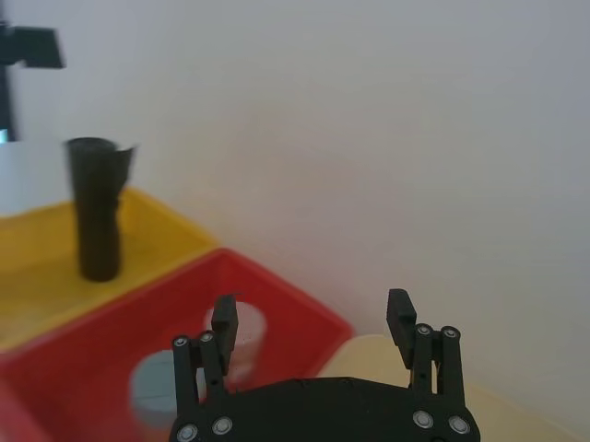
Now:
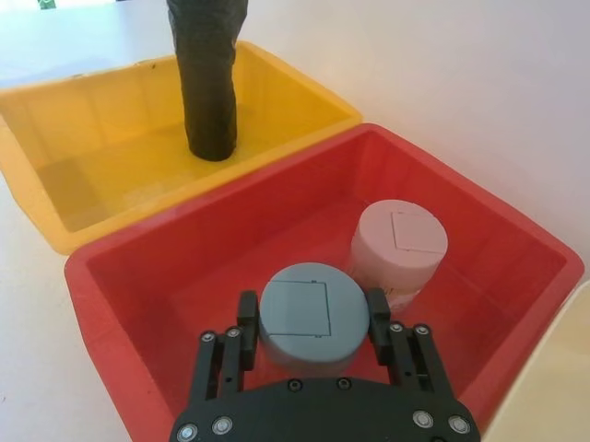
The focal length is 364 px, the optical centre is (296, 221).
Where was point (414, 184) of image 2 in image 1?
[254, 289]
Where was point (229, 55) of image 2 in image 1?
[115, 207]
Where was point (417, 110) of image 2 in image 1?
[259, 235]
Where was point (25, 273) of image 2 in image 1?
out of view
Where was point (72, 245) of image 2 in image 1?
out of view
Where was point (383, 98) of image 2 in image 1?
[236, 226]
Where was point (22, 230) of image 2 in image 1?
out of view
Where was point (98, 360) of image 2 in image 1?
out of view
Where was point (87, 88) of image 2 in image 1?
out of view
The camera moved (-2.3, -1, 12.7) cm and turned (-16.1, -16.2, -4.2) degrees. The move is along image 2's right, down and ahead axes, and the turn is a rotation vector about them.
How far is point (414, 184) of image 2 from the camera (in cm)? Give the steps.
Match in image 1: (254, 289)
Lens distortion: small
With the camera's turn undone = (254, 289) rotated by (16.1, 16.2, 4.2) degrees = (357, 186)
Parallax in x = 357 - 414 = -57 px
Pixels from centre = 357 - 296 = 61 px
Depth = (focal length * move right - pixels from centre * move ahead) / parallax = (364 * (-2.3) - 61 * 12.7) / (-57) = (-837.2 - 774.7) / (-57) = -1611.9 / (-57) = 28.3 cm
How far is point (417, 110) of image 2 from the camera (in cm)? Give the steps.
Match in image 1: (259, 235)
Lens distortion: small
With the camera's turn undone = (259, 235) rotated by (16.1, 16.2, 4.2) degrees = (367, 131)
Parallax in x = 367 - 417 = -50 px
Pixels from centre = 367 - 296 = 71 px
Depth = (focal length * move right - pixels from centre * move ahead) / parallax = (364 * (-2.3) - 71 * 12.7) / (-50) = (-837.2 - 901.7) / (-50) = -1738.9 / (-50) = 34.8 cm
